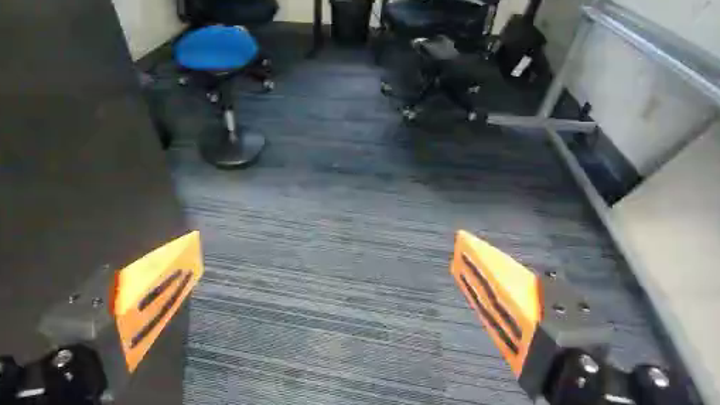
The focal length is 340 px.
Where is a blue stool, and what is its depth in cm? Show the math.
Pixel: (217, 51)
Endpoints: (210, 26), (249, 164)
Apparent size = √((249 - 210)² + (164 - 26)²) = 143 px
True size ≈ 60.7 cm
Distance = focal length × true size / apparent size = 340 × 60.7 / 143 = 144.3 cm
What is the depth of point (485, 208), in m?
1.41
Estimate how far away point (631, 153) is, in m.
1.50
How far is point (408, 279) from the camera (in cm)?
115.7
